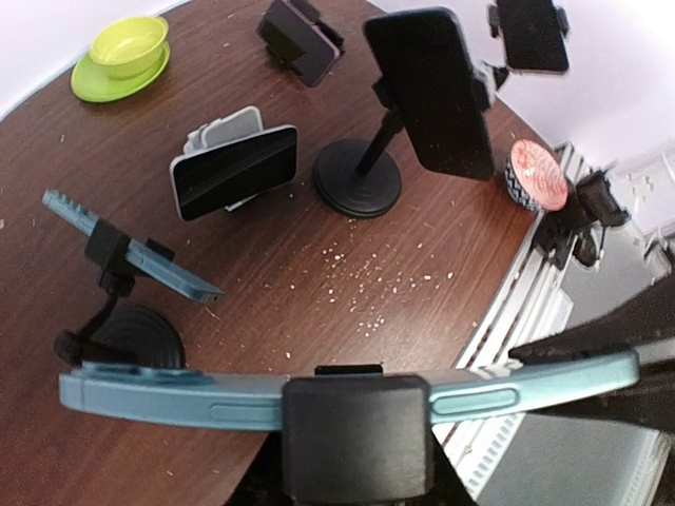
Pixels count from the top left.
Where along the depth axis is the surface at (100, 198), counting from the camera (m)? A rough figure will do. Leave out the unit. 0.34
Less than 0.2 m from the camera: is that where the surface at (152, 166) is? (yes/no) no
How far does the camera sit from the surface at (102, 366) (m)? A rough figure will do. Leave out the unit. 0.07
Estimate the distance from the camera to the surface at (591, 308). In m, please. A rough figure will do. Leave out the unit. 0.49
